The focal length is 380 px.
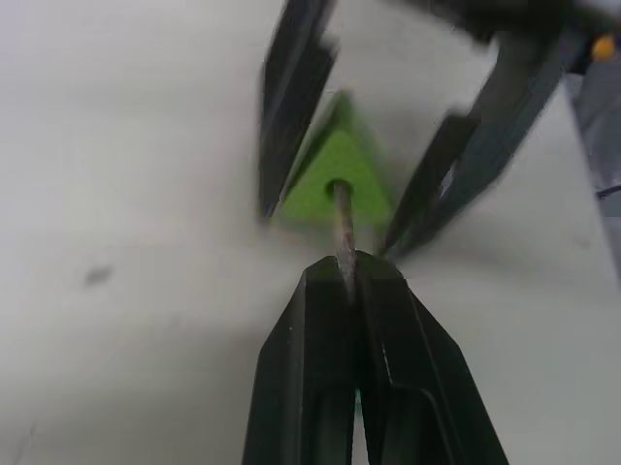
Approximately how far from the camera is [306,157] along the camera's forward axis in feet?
0.358

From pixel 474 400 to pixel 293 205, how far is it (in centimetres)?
7.0

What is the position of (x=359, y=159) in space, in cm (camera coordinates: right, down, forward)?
(1.3, -1.9, 10.2)

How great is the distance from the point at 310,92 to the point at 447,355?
7.3cm

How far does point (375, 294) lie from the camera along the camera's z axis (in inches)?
2.80

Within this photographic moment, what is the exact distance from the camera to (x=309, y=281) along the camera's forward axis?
78 millimetres

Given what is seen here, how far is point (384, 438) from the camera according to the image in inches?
2.39

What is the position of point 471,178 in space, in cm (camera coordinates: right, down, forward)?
(4.0, -1.3, 9.5)

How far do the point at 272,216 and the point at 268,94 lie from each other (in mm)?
35

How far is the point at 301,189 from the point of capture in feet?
0.358

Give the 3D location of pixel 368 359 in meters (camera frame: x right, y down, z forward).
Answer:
(0.010, 0.022, 0.066)

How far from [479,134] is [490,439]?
6.7 centimetres

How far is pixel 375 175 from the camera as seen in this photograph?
107 mm

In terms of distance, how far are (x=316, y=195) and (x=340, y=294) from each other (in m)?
0.044

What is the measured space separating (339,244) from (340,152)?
0.087 ft

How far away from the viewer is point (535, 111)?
0.298ft

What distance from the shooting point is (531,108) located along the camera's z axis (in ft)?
0.296

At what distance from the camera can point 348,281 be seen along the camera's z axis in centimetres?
8.1
